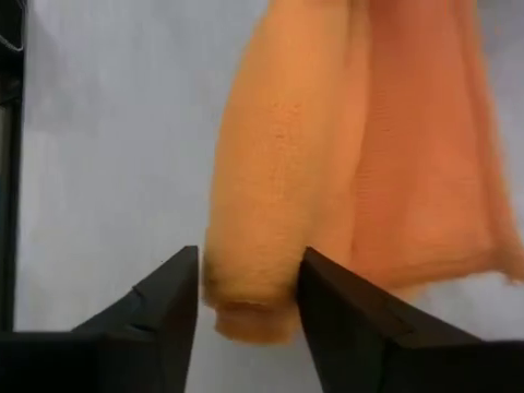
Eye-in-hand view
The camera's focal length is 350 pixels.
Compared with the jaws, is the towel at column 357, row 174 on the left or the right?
Right

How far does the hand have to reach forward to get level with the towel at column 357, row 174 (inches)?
Approximately 1.0 inches

